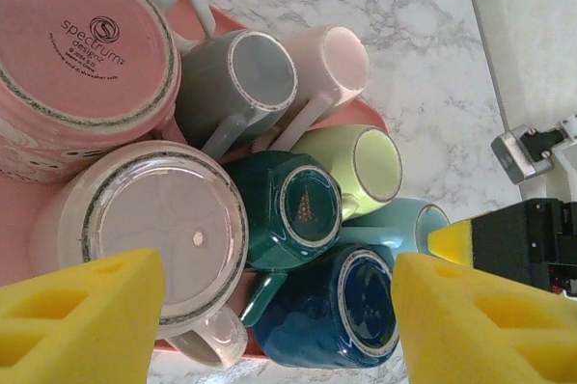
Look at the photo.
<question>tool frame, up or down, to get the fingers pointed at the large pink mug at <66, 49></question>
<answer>up</answer>
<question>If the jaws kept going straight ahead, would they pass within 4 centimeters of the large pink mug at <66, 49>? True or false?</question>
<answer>false</answer>
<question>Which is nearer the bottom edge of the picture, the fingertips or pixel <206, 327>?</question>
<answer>pixel <206, 327></answer>
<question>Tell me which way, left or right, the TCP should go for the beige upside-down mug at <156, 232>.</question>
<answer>left</answer>
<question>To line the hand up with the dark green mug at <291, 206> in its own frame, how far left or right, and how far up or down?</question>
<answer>right: 0.6 centimeters, down: 5.6 centimeters</answer>
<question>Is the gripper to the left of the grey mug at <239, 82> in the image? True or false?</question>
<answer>false</answer>
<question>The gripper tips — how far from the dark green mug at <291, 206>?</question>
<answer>about 11.4 centimeters</answer>
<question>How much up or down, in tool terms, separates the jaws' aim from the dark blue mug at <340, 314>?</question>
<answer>down: 13.4 centimeters</answer>
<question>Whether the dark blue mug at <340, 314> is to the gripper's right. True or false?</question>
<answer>true</answer>
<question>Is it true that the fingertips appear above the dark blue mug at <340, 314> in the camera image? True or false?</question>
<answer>true</answer>
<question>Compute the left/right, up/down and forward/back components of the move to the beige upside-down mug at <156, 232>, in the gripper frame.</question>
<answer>left: 5.1 centimeters, down: 3.4 centimeters, forward: 5.1 centimeters</answer>
